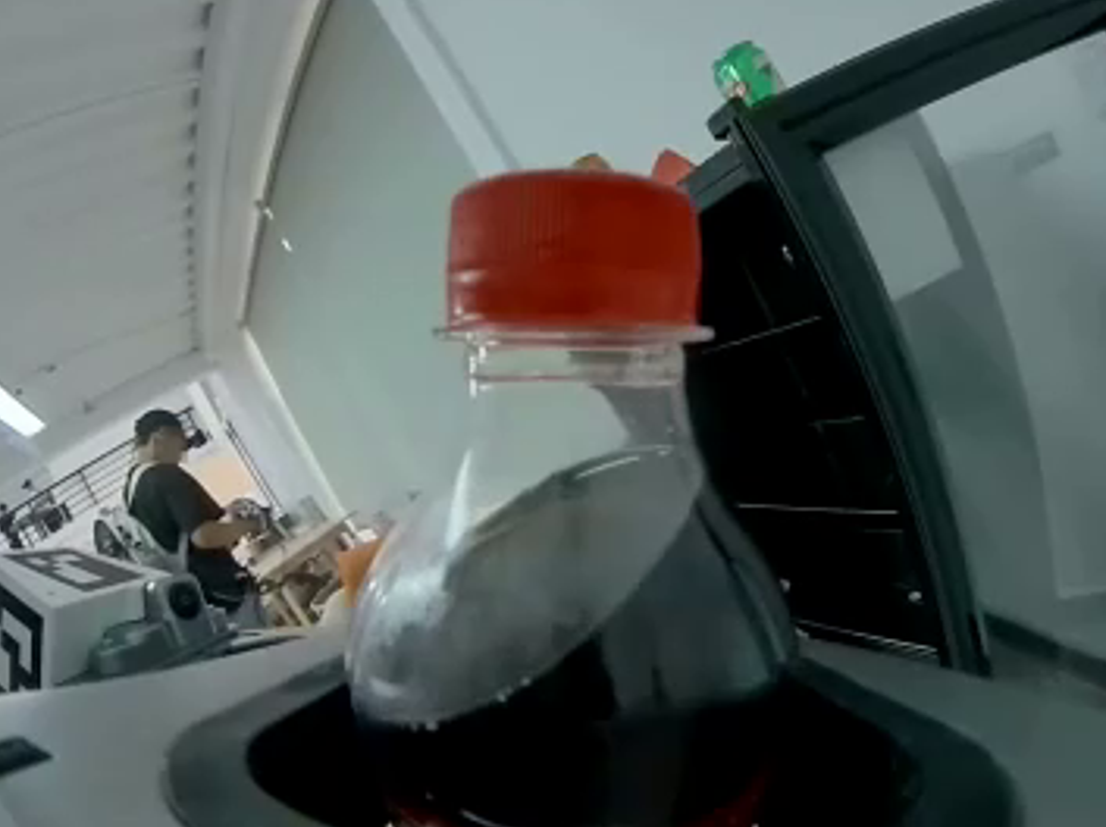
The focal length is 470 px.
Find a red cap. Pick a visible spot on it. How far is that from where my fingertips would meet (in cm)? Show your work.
Where the fingertips would meet: at (558, 627), depth ≈ 10.7 cm
Red cap: at (574, 249), depth ≈ 7.2 cm
Ahead = object depth - fingertip depth = 7.2 - 10.7 = -3.5 cm
Right of the fingertips ≈ 0.5 cm
Down from the fingertips ≈ -7.7 cm
Total distance = sqrt(ahead^2 + right^2 + down^2) = sqrt((-3.5)^2 + 0.5^2 + (-7.7)^2) = 8.5 cm
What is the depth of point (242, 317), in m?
3.380
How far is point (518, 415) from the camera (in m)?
0.076
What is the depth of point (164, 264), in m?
2.571
